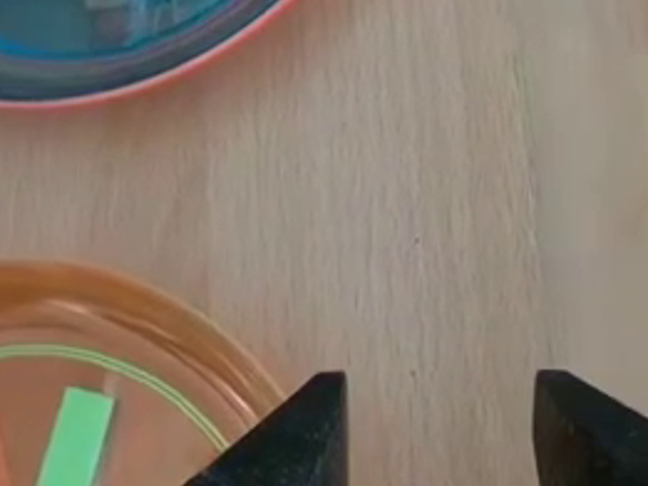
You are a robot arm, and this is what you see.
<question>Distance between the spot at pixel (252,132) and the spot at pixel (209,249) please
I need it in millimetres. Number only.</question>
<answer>29</answer>
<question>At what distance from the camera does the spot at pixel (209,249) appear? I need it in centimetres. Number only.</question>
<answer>18.2</answer>
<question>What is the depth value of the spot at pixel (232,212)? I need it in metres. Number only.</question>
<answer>0.184</answer>
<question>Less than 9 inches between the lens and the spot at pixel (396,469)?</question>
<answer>yep</answer>
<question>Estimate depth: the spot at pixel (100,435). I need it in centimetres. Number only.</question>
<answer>17.5</answer>
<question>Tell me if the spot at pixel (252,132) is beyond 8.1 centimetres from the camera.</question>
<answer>yep</answer>
